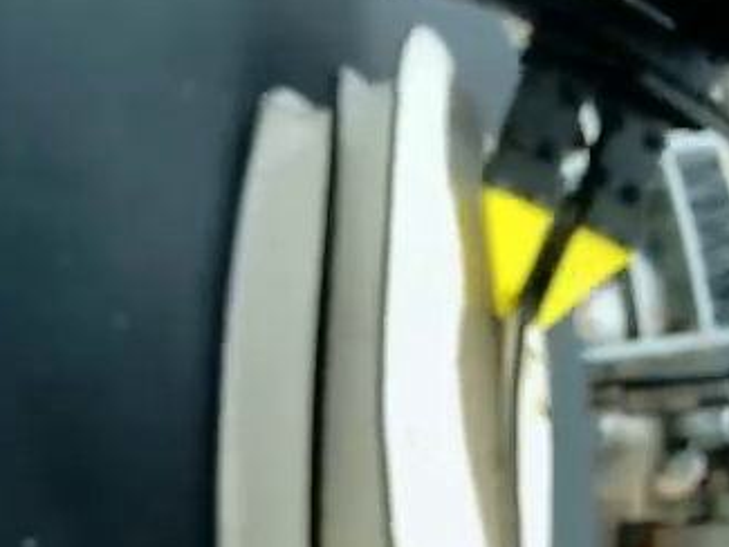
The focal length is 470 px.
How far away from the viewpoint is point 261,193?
0.154 metres

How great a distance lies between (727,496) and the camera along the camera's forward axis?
113.25 inches

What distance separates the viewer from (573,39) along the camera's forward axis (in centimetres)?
12.4

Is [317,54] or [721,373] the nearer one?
[317,54]

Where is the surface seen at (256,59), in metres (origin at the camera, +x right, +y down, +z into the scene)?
(-0.042, -0.087, 0.174)

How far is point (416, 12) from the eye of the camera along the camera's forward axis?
332 mm

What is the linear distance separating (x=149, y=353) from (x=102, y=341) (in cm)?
1.3

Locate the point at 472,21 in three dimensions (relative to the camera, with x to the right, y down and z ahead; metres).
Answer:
(0.108, -0.285, 0.465)

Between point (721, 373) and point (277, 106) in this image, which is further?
point (721, 373)

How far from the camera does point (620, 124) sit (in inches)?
5.21

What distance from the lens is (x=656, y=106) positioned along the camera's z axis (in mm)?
130

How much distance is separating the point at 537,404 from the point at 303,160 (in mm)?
122

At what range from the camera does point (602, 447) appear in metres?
3.629

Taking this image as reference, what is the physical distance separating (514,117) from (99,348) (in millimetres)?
129

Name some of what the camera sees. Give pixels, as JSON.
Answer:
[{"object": "bag", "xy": [436, 337]}]

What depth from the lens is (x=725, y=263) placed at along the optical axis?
2108 mm

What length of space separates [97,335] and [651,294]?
288.5cm

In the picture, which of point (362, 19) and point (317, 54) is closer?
point (317, 54)
